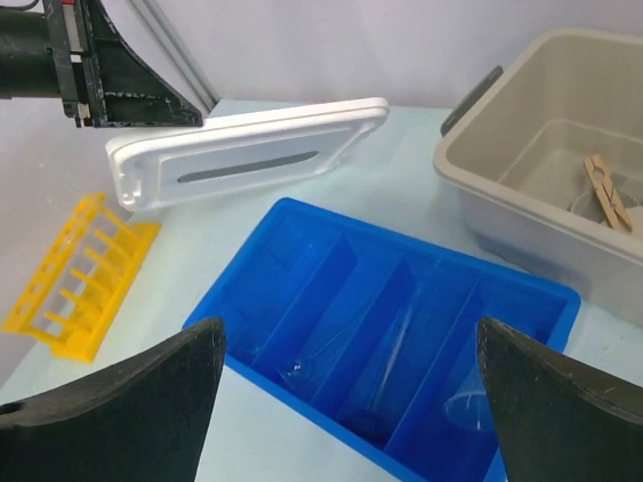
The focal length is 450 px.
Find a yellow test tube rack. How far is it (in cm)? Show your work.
Position in the image: (94, 305)
Opposite edges: (46, 343), (117, 217)
Apparent size = √((117 − 46)² + (343 − 217)²) = 145 px
True size ≈ 20.5 cm
Depth = focal length × true size ÷ apparent size = 450 × 20.5 ÷ 145 = 63.6 cm
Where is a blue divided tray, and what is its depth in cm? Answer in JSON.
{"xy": [328, 297], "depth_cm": 51.8}
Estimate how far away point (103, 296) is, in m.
0.651
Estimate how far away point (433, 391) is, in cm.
40.9
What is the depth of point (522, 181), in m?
0.507
